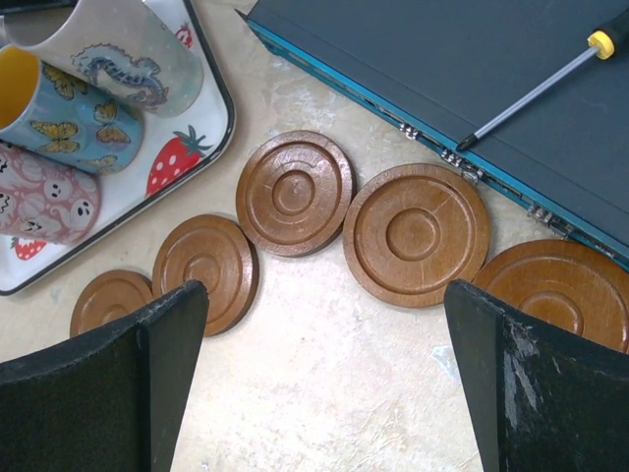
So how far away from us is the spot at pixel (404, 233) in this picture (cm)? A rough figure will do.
about 32 centimeters
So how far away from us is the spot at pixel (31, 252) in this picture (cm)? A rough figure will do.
about 49 centimeters
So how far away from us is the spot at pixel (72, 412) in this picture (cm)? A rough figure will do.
about 7 centimeters
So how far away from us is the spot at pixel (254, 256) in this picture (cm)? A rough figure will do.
about 37 centimeters
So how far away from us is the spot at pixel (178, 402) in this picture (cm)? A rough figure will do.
about 12 centimeters
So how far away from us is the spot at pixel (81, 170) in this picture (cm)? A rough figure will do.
about 44 centimeters
